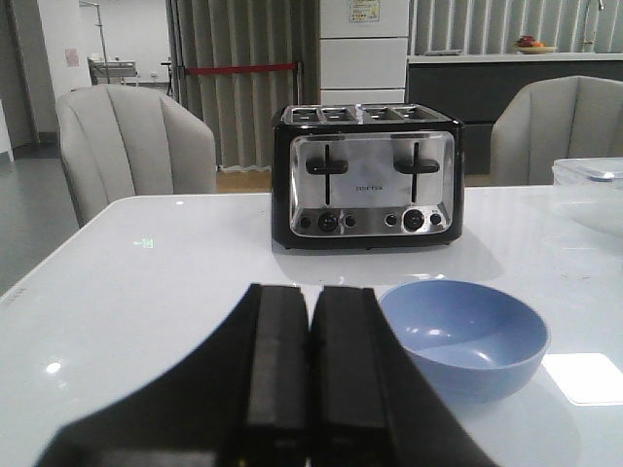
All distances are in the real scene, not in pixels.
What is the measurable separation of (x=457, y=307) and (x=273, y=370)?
0.40 metres

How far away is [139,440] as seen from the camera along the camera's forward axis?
0.06 metres

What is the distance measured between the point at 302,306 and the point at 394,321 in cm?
34.3

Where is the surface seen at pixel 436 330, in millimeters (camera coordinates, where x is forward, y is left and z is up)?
(445, -115, -110)

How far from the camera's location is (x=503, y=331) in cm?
41.9

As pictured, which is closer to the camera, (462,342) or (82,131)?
(462,342)

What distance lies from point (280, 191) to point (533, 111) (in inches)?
52.12

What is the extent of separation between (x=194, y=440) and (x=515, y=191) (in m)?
0.93

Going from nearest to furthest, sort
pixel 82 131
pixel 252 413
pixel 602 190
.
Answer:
pixel 252 413 → pixel 602 190 → pixel 82 131

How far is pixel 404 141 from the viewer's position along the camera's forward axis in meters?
0.61

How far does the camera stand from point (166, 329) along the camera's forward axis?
48.0 cm

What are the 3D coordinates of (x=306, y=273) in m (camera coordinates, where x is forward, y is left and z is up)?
(0.592, 0.008, -0.077)

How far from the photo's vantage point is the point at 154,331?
0.48 meters

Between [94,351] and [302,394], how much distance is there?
0.43m

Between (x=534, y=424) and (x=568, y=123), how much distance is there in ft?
5.02

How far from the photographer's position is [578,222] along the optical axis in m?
0.75

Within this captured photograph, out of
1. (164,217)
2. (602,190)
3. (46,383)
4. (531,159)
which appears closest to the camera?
(46,383)

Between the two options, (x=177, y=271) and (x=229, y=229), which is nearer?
(x=177, y=271)

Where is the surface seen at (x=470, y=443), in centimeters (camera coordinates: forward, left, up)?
(6.9, -2.3, -3.3)

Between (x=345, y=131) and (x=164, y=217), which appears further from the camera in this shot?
(x=164, y=217)

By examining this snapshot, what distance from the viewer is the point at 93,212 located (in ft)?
4.61

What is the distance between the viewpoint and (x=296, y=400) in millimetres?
76

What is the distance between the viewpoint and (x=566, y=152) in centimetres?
164.6
